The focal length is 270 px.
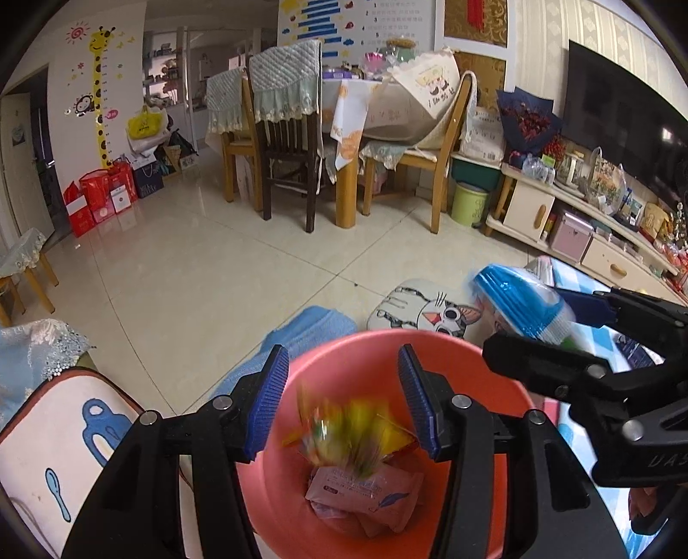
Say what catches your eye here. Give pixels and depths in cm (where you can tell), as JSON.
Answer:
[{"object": "pink packet", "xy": [365, 489], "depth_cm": 25.9}, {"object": "orange basin", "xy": [508, 387], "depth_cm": 18.5}, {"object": "yellow snack bag", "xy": [353, 439]}]

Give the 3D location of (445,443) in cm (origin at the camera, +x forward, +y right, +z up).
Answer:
(6.4, 2.9, -4.7)

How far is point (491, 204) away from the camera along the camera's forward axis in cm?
136.9

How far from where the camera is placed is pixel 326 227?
1.405 meters

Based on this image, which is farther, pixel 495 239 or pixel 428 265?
pixel 495 239

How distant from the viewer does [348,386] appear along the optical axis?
0.786ft

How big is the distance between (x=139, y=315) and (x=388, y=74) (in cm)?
142.1

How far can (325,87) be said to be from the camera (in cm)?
92.3

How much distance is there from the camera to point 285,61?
0.770 m

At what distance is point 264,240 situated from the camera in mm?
1296

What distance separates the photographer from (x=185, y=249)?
4.067 ft

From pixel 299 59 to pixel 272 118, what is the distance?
0.303m

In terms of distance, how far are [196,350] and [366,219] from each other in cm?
112.5

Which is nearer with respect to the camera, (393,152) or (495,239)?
(393,152)

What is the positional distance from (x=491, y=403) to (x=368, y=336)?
0.134m

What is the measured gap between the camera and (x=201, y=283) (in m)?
1.036

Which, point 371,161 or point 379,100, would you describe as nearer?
point 379,100

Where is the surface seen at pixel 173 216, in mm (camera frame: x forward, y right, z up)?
(1560, -1240, 486)
